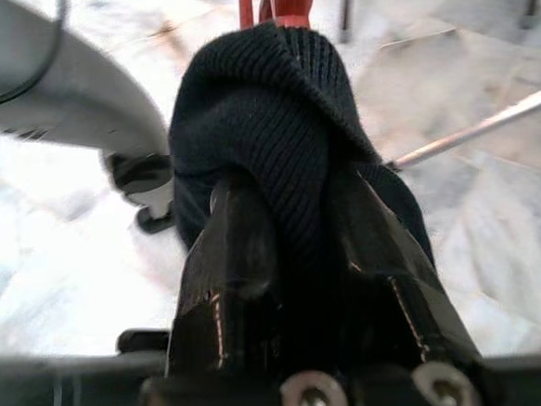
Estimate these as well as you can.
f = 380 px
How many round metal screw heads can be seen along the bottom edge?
Two screw heads
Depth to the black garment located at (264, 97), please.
70 mm
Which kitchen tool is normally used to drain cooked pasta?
A colander
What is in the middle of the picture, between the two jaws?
Black ribbed knit fabric
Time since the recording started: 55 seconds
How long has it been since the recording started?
It has been 55 seconds since the recording started.
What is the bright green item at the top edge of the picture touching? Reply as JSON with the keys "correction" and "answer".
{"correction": "The item at the top edge is red, not green.", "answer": "dark knitted fabric"}
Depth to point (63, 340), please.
783 mm
